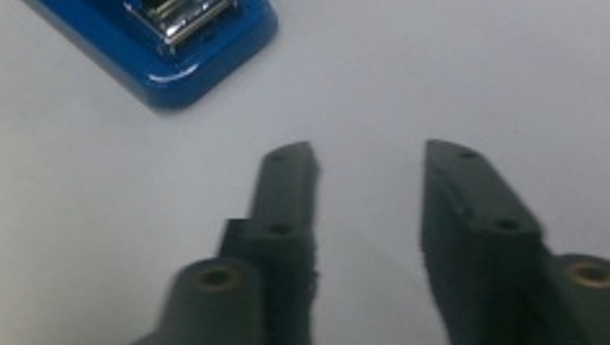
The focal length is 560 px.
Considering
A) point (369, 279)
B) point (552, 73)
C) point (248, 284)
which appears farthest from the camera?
point (552, 73)

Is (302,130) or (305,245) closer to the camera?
(305,245)

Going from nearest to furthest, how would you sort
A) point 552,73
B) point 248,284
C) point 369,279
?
point 248,284, point 369,279, point 552,73

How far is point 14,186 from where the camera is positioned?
0.529ft

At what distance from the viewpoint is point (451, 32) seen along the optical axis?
6.71 inches

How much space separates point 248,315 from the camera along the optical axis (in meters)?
0.07

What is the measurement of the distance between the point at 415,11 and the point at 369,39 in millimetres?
18

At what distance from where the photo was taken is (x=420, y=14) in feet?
0.57

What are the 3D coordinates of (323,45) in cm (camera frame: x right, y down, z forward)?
(0.6, -4.0, 17.3)

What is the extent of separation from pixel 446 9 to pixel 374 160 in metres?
0.06

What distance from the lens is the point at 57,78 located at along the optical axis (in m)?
0.18

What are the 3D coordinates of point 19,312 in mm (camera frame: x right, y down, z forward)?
(-72, 35, 144)

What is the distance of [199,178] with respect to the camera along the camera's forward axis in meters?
0.16

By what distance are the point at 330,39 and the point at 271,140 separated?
4.0 cm

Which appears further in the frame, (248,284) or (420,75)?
(420,75)

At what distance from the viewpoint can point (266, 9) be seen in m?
0.17

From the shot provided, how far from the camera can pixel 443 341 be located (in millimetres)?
130

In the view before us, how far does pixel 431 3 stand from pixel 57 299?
0.14 metres

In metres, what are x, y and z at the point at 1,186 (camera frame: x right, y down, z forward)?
(-0.087, 0.004, 0.162)

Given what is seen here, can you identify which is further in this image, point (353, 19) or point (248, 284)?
point (353, 19)

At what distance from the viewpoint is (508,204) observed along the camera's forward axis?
0.08m

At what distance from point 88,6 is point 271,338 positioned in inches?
5.42

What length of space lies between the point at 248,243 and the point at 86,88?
0.12m
